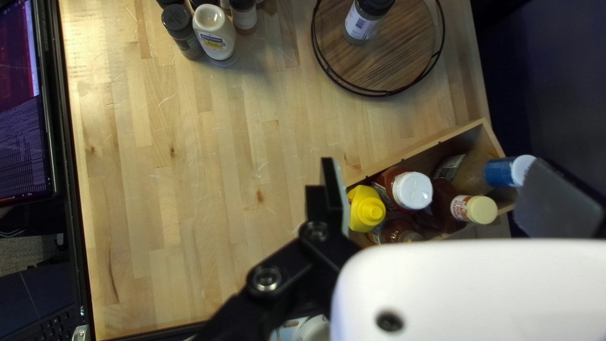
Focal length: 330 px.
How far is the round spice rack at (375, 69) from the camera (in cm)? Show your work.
Physical span ≈ 24.5 cm
Edge pixels: (312, 48), (442, 48)
Apparent span = 442 - 312 = 130 px
Depth = focal length · physical span / apparent span = 330 · 24.5 / 130 = 62.2 cm
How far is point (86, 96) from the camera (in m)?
0.580
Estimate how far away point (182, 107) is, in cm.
59.3
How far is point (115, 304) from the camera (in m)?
0.563
